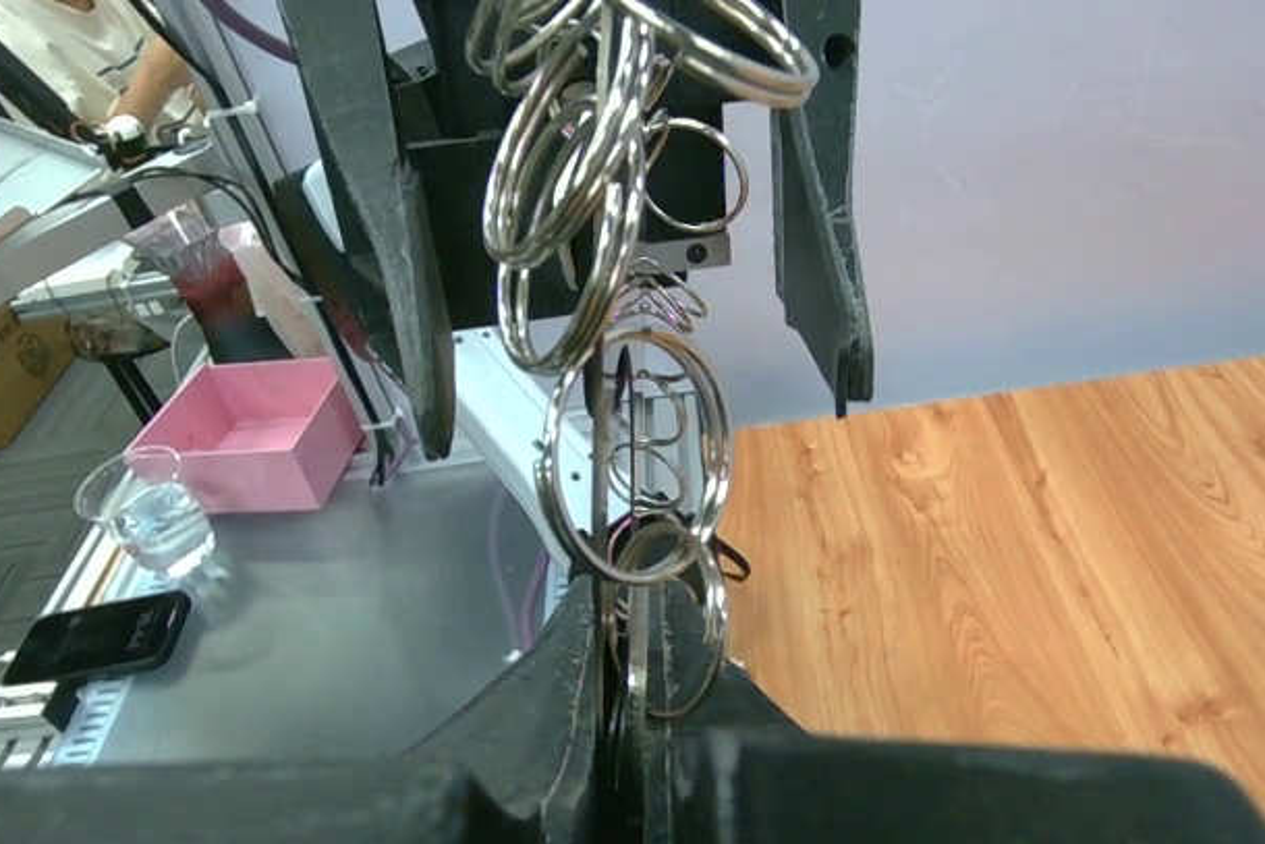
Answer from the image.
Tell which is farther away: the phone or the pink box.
the pink box
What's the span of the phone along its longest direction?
0.146 m
